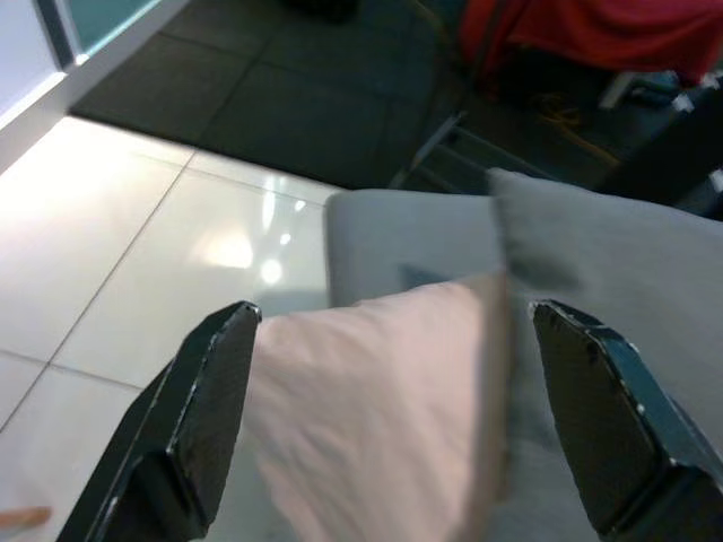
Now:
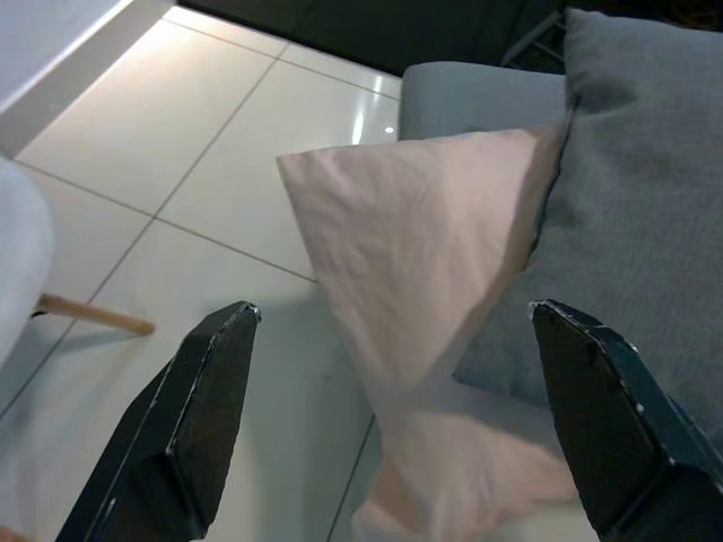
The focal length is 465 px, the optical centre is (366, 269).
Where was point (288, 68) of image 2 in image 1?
[196, 176]
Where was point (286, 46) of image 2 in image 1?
[193, 154]
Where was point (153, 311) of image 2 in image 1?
[48, 489]
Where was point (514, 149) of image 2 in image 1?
[460, 315]
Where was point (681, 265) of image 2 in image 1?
hidden
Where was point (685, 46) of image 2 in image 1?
[608, 220]
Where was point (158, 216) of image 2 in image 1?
[53, 362]
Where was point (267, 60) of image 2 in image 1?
[174, 170]
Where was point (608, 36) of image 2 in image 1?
[535, 204]
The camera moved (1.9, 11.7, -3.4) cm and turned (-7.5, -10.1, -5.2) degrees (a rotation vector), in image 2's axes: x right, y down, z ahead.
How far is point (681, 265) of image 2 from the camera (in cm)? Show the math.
Same point in image 1: hidden, so can't triangulate
Depth ≈ 27.9 cm
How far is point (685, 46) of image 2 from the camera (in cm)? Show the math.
Same point in image 1: (608, 220)
Lens distortion: small
Corrected for the turn = (608, 220) rotated by (7.5, 10.1, 5.2) degrees = (738, 177)
Disparity in y = 177 - 46 = 131 px
Pixels from centre = 177 - 269 = -92 px
Depth = (focal length * move down - pixels from centre * move ahead) / disparity = (465 * 11.7 - (-92) * (-3.4)) / 131 = (5440.5 - 312.8) / 131 = 5127.7 / 131 = 39.1 cm
